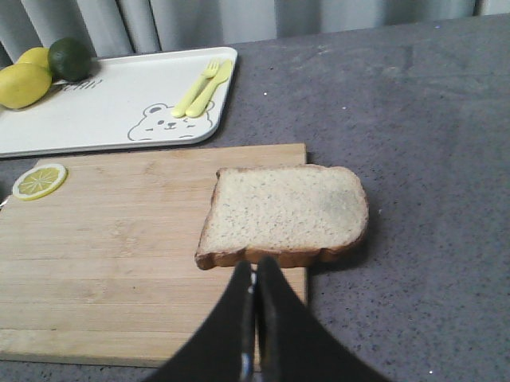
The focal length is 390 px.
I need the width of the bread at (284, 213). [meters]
Around 0.14 meters, I'd say.
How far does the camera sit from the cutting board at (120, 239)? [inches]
It's roughly 14 inches from the lens.
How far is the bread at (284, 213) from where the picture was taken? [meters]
Depth: 0.33 meters.
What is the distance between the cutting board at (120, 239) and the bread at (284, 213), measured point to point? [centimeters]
About 15 centimeters.
